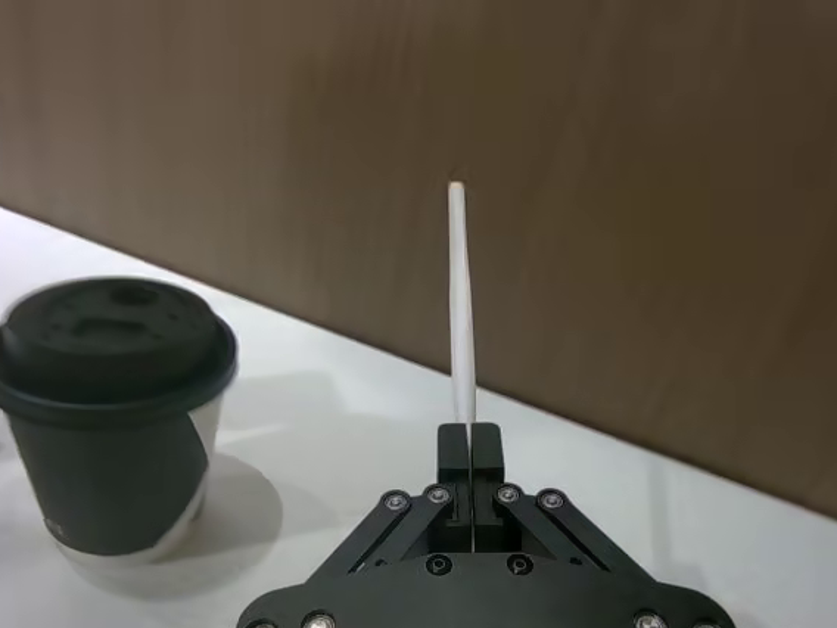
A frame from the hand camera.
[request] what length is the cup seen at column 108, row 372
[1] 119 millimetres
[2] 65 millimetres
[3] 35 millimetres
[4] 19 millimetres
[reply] 1
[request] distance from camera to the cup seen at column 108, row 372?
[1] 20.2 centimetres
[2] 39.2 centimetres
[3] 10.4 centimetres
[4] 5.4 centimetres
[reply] 1
